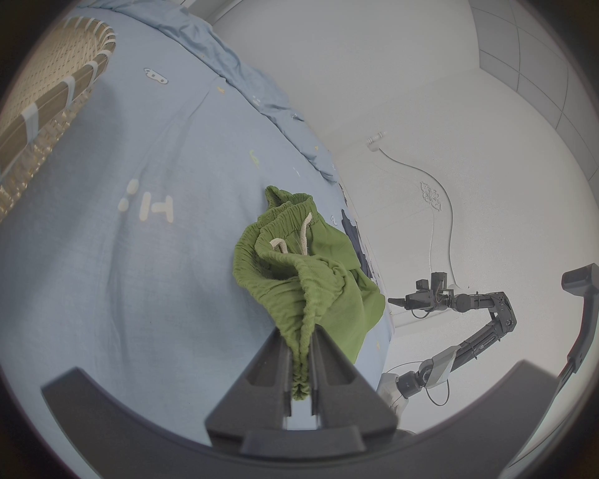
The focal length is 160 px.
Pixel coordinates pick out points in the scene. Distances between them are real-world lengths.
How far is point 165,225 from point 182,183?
0.176ft

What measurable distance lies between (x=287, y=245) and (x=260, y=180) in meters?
0.164

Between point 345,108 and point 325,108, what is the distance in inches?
8.98

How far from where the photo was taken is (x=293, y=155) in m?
0.533

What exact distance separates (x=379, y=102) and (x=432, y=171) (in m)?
1.126

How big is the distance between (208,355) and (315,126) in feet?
6.390

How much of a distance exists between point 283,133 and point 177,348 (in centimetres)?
67.2

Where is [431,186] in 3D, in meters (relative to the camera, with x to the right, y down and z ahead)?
(0.868, -0.348, 0.848)

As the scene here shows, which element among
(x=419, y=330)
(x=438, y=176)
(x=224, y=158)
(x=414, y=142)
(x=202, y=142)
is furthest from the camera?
(x=414, y=142)

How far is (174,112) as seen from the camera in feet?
0.492

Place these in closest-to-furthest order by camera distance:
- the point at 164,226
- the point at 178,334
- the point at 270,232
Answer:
the point at 178,334 → the point at 164,226 → the point at 270,232

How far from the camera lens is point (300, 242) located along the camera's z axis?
17.5cm

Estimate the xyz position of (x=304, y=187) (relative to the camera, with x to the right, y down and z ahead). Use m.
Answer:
(0.015, -0.158, 0.472)

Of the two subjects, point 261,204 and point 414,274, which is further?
point 414,274

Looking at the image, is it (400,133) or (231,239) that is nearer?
(231,239)

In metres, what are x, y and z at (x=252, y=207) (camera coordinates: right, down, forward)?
(-0.067, -0.047, 0.226)

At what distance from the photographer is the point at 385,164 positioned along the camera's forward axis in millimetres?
1078

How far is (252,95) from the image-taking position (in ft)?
1.315

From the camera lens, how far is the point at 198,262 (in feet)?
0.420

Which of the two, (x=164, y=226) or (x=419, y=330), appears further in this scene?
(x=419, y=330)

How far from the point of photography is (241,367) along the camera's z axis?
116 mm

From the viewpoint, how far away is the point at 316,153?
71.1 cm

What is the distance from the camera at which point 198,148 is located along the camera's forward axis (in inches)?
6.78
